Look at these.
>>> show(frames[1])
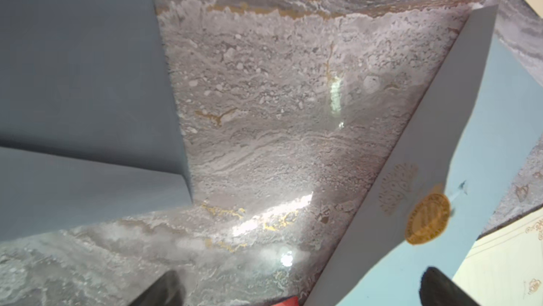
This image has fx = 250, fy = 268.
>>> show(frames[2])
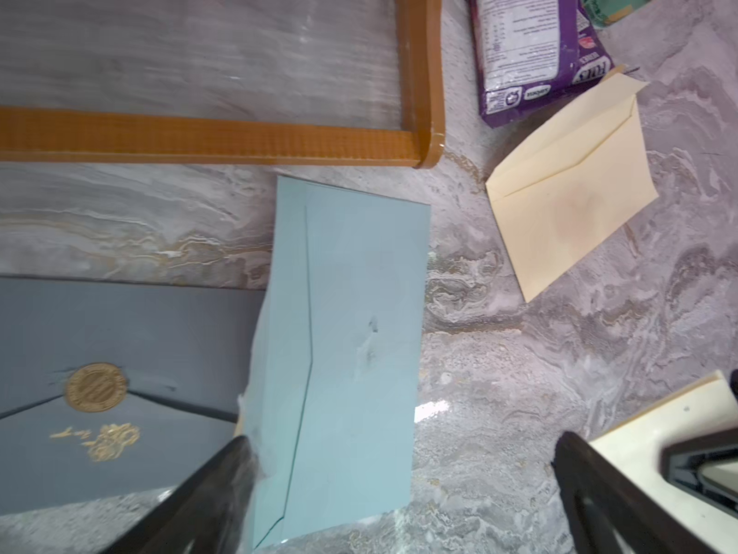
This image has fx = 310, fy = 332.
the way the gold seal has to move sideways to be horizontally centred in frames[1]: left.
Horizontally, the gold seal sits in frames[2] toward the left.
